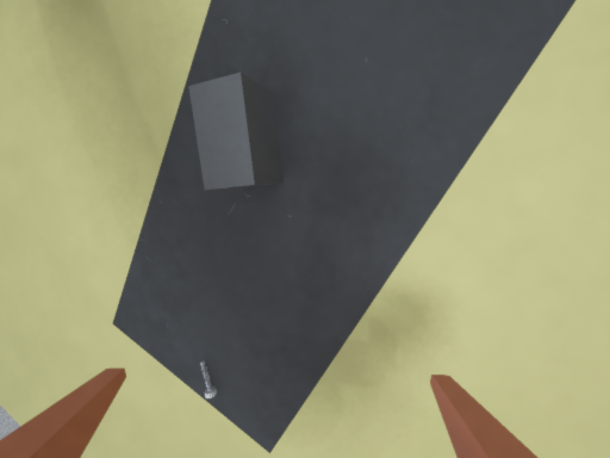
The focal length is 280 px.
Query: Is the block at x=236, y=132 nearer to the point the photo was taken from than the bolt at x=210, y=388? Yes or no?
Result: Yes
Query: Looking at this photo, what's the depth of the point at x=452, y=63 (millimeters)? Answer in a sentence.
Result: From the viewpoint of this photo, the point at x=452, y=63 is 179 millimeters away.
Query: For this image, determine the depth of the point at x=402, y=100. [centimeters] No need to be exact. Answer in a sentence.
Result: The point at x=402, y=100 lies at roughly 19 centimeters from the camera.
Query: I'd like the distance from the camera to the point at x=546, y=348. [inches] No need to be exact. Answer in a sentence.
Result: The point at x=546, y=348 has a depth from the camera of 8 inches.
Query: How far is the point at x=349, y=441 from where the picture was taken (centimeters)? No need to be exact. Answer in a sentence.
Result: In camera coordinates, the point at x=349, y=441 has a depth of 25 centimeters.
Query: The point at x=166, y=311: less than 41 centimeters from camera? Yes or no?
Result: Yes
